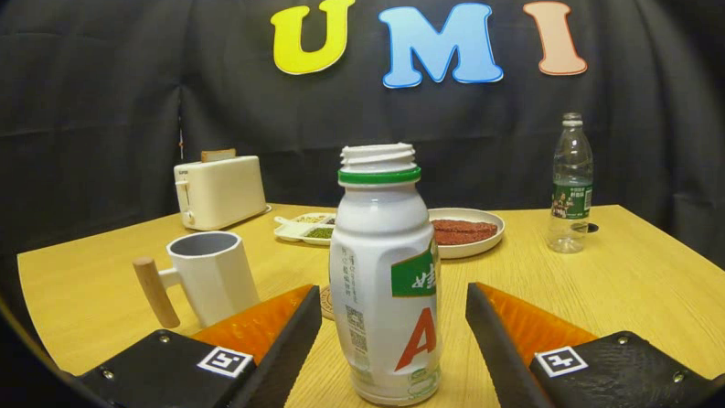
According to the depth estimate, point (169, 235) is 0.575 m from the camera.
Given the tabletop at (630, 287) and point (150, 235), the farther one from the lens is point (150, 235).
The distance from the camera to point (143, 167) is 0.940 m.
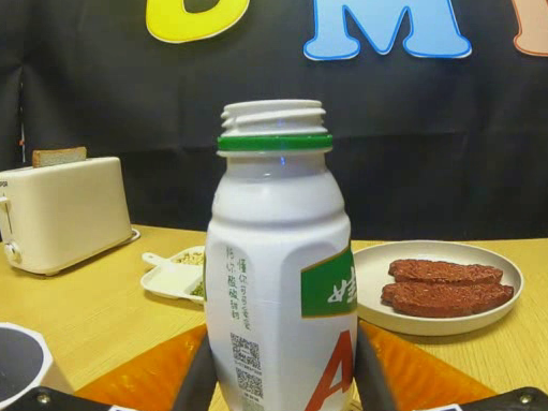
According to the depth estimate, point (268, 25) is 0.649 m from the camera.
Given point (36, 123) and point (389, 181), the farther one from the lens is point (36, 123).
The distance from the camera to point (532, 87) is 0.542 m.
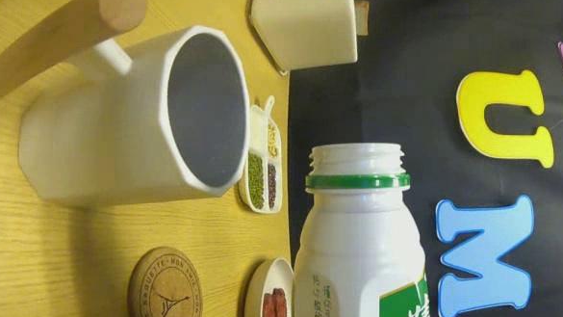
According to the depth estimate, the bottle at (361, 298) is 0.084 m from the camera.
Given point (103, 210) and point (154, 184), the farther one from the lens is point (103, 210).
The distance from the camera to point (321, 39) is 0.502 m.
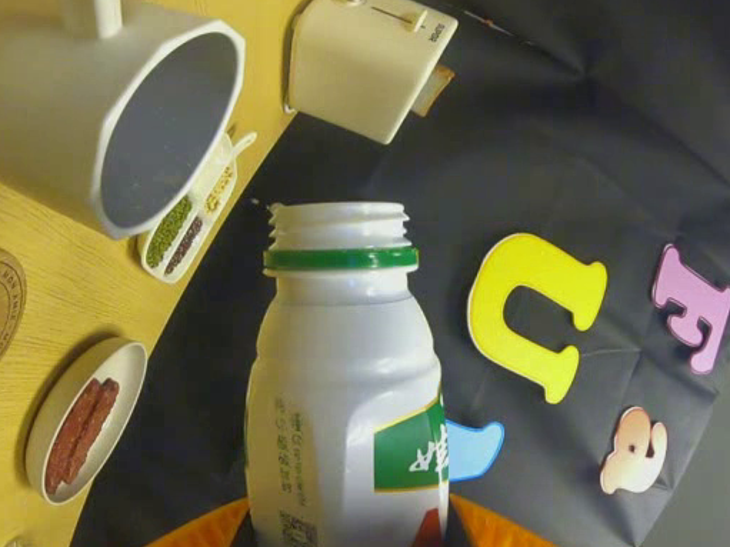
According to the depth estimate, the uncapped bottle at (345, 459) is 0.092 m from the camera.
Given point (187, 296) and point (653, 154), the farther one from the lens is point (653, 154).
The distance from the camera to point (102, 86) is 0.080 m.
